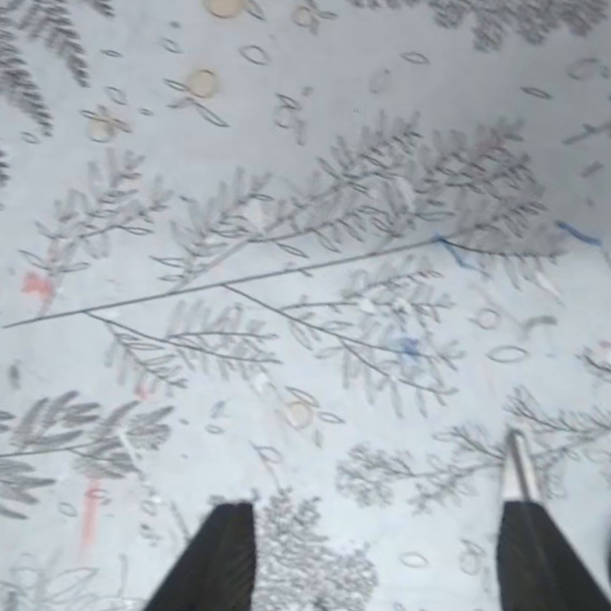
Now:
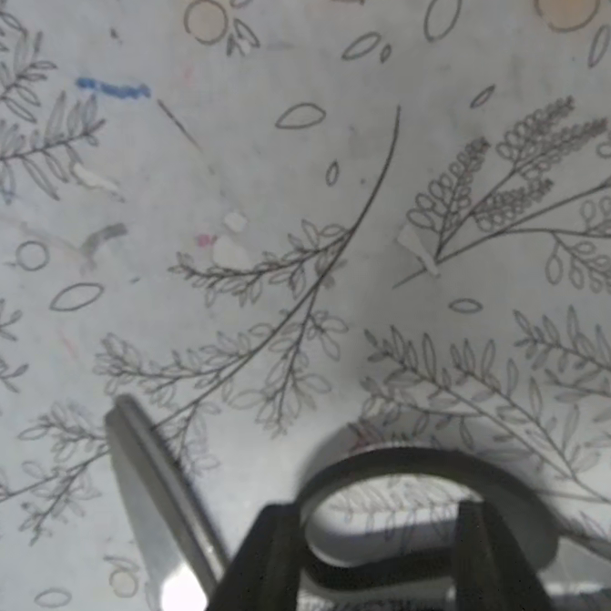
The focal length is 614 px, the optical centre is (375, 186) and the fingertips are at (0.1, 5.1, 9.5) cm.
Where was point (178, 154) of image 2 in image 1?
[606, 286]
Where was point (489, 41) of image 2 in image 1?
out of view
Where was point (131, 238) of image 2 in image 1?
[557, 328]
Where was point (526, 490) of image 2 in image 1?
out of view
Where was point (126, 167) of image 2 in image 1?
[569, 283]
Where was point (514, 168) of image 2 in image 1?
out of view
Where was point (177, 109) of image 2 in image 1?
out of view
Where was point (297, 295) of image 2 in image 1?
out of view
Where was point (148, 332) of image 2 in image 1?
[548, 392]
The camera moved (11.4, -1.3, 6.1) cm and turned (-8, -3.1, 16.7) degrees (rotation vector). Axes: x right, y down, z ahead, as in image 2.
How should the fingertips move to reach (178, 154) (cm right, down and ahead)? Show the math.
Same point in image 1: (606, 286)
Lens distortion: small
Corrected for the turn = (606, 286) rotated by (8, 3.1, -16.7) degrees = (650, 125)
Shift in x = 650 − 178 = 472 px
Pixels from centre = 650 − 375 = 275 px
Depth = (focal length × move right − pixels from centre × move ahead) ÷ shift = (614 × 11.4 − 275 × 6.1) ÷ 472 = (6999.6 − 1677.5) ÷ 472 = 5322.1 ÷ 472 = 11.3 cm
Right of the camera = (x − centre x) × depth ÷ focal length = (178 − 375) × 11.3 ÷ 614 = -3.6 cm
Down from the camera = (y − centre y) × depth ÷ focal length = (154 − 186) × 11.3 ÷ 614 = -0.6 cm
From the fingertips = (right, down, depth) − fingertips = (-3.6, -0.6, 11.3) − (0.1, 5.1, 9.5) = (-3.7, -5.7, 1.8) cm
Between the fingers? no
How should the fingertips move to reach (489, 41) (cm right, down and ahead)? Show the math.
Same point in image 1: out of view, so can't triangulate
Depth ≈ 10.7 cm
Right of the camera = (x − centre x) × depth ÷ focal length = (489 − 375) × 10.7 ÷ 614 = 2.0 cm
Down from the camera = (y − centre y) × depth ÷ focal length = (41 − 186) × 10.7 ÷ 614 = -2.5 cm
From the fingertips = (right, down, depth) − fingertips = (2.0, -2.5, 10.7) − (0.1, 5.1, 9.5) = (1.9, -7.6, 1.2) cm
Between the fingers? no
